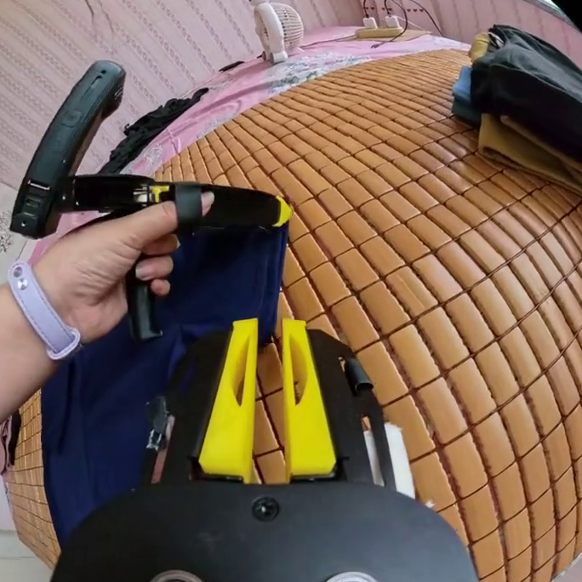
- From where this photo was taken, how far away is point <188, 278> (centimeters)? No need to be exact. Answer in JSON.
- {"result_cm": 26}
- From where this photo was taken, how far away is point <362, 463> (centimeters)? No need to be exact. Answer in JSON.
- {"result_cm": 5}
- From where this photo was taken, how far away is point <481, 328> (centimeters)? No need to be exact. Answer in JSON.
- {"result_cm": 15}
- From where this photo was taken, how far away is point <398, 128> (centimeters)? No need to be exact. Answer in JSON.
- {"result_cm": 29}
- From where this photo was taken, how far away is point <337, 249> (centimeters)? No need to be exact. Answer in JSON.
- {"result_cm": 22}
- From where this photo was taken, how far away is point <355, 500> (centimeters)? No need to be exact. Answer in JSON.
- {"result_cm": 4}
